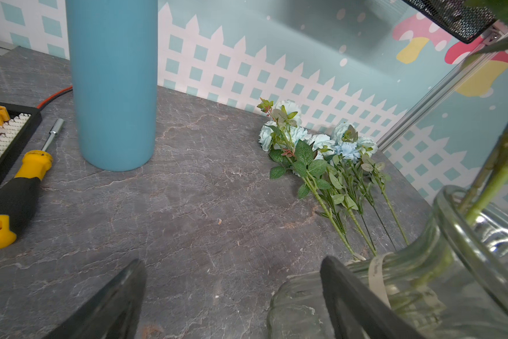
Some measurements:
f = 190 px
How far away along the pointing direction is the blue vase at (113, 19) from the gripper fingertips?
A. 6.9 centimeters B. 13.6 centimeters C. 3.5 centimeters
B. 13.6 centimeters
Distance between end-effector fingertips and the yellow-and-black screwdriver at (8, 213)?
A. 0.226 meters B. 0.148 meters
A. 0.226 meters
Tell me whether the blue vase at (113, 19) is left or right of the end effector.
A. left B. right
A. left
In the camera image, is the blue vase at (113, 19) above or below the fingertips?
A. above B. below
A. above
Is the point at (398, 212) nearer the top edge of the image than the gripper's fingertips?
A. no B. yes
B. yes
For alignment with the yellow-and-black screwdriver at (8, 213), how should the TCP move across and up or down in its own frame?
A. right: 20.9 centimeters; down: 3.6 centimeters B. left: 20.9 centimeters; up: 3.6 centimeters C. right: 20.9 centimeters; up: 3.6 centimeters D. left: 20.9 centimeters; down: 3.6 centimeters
D. left: 20.9 centimeters; down: 3.6 centimeters
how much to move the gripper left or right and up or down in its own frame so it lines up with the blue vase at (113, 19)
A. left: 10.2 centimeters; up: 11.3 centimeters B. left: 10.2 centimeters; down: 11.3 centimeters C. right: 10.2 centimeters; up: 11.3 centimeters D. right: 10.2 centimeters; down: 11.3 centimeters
A. left: 10.2 centimeters; up: 11.3 centimeters
